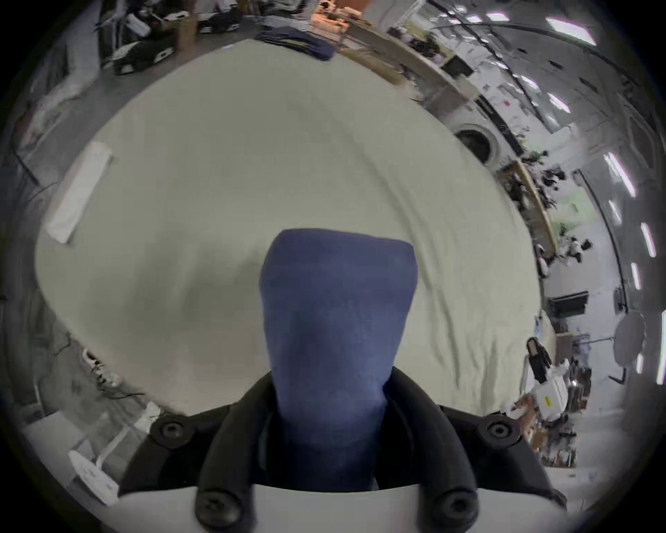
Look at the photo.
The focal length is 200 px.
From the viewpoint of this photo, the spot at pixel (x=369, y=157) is 33.8 cm away.
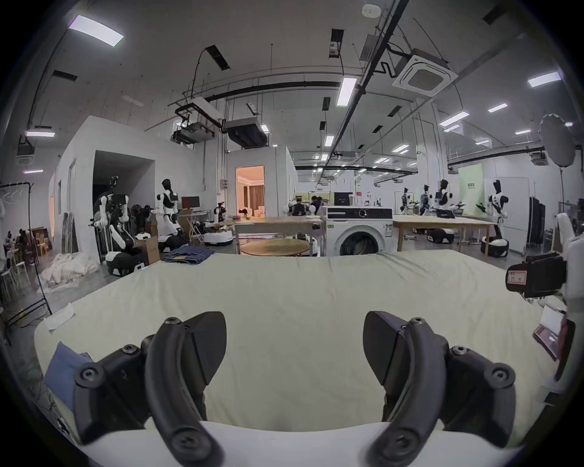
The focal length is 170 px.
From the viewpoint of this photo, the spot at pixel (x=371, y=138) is 773.5 cm away.
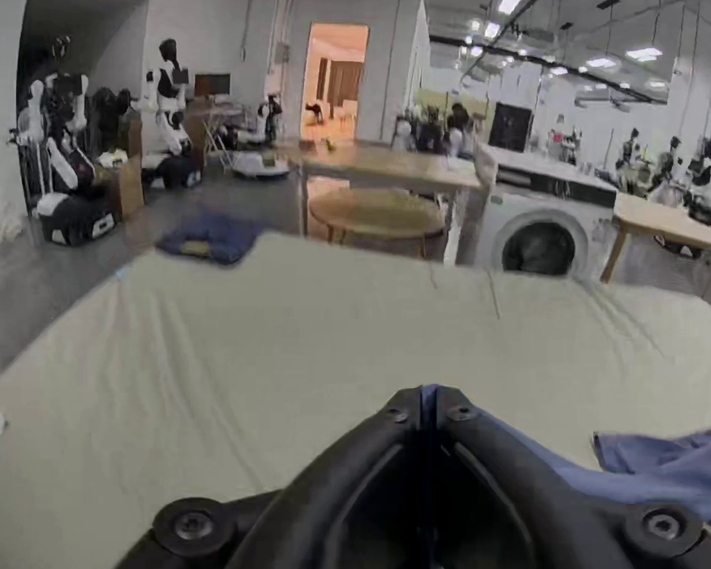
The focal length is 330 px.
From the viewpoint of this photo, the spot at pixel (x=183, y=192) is 306.9 cm away.
